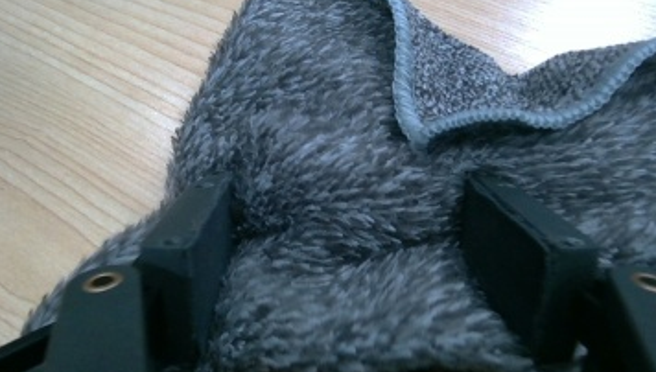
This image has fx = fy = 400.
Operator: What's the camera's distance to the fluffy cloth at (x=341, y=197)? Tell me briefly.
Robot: About 90mm from the camera.
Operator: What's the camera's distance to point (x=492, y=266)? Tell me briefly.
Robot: About 79mm from the camera.
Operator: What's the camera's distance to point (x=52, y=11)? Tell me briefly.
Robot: About 157mm from the camera.
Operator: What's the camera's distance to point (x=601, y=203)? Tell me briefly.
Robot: About 91mm from the camera.
